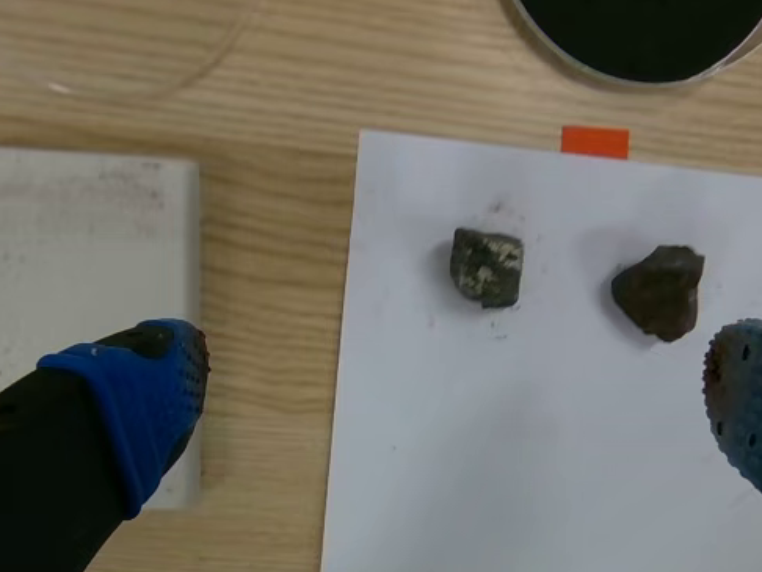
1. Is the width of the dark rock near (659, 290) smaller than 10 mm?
no
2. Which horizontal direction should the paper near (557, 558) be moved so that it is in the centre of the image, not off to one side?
left
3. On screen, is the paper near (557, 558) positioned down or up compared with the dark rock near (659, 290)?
down
